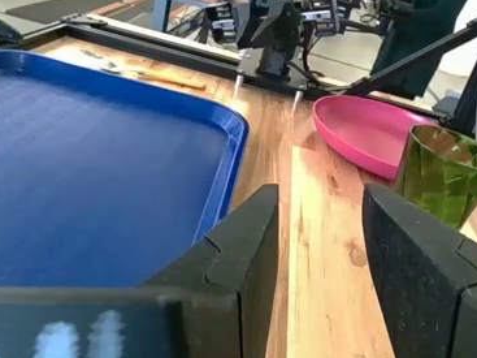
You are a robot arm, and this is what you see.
Prompt: If I wanted my jaws lined up with the cup @ (450, 168), how far would I slide sideways? No need to be exact.
Response: 13 cm right

Prompt: How far must the jaws travel forward to reach the level of the cup @ (450, 168)? No need to be exact.
Response: roughly 24 cm

